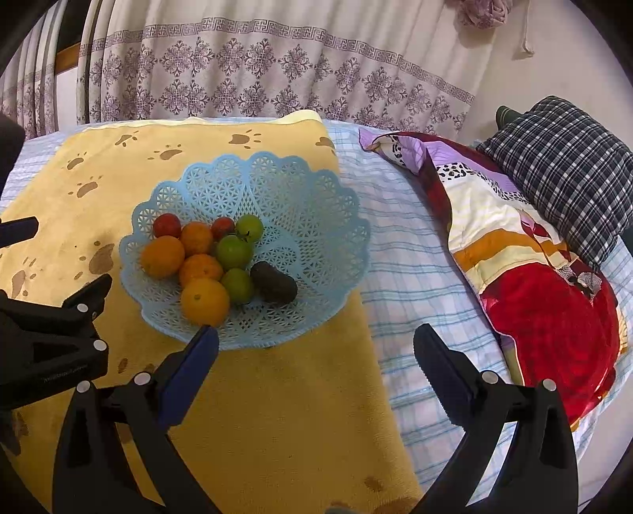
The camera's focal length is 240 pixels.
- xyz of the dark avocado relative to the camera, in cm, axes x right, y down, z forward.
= (-2.9, 1.7, 17.8)
